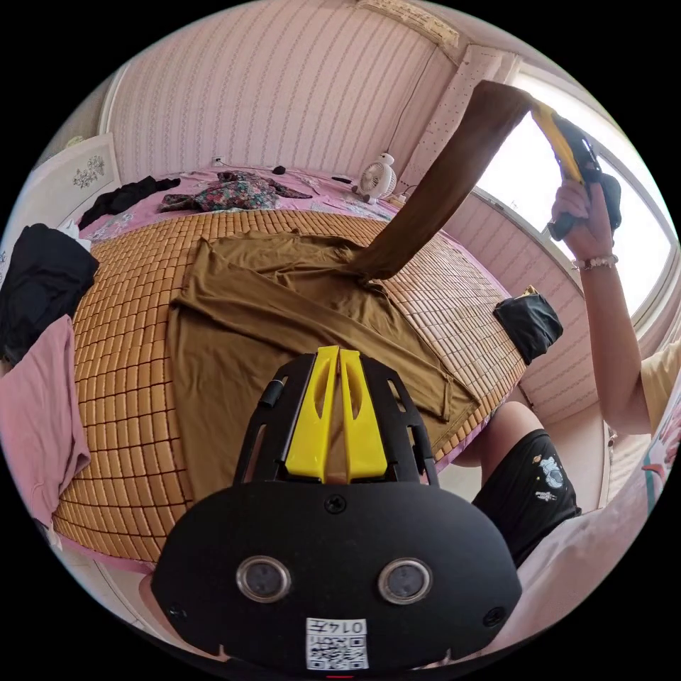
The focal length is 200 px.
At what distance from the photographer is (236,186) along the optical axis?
542 mm

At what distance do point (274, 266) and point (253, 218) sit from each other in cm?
31.9

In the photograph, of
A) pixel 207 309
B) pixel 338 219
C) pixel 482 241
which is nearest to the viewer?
pixel 207 309

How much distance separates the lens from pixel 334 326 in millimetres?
371

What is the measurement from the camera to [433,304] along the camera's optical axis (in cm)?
54.0

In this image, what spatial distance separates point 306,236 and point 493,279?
1.102 m

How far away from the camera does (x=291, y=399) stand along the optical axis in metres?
0.084

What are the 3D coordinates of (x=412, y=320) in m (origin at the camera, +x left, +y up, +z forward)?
(-0.165, 0.065, 0.466)

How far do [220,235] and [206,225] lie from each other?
105mm

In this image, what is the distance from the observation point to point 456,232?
1.543 meters

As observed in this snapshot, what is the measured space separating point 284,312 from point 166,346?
0.217 metres

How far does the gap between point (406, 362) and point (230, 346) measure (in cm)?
31.9

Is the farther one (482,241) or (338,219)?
(482,241)

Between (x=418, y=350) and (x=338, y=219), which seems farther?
(x=338, y=219)

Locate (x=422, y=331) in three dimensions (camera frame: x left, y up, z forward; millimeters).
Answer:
(-186, 37, 455)

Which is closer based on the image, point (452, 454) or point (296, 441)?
point (296, 441)

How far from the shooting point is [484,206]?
1.236 metres

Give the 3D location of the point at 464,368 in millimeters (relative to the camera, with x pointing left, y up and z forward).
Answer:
(-289, -52, 431)

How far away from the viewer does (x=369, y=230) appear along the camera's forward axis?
733 millimetres

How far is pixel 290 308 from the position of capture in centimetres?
36.7

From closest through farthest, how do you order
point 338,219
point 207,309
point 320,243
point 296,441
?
point 296,441, point 207,309, point 320,243, point 338,219

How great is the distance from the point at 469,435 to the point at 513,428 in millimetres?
132

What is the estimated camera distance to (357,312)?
41.3 centimetres
